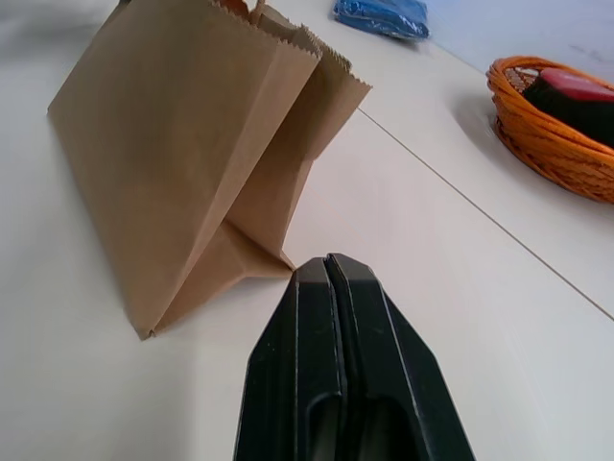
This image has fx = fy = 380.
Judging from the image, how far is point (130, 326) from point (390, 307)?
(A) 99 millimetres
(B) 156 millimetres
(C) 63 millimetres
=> B
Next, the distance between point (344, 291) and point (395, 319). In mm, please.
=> 11 millimetres
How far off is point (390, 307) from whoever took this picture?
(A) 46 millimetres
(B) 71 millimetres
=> B
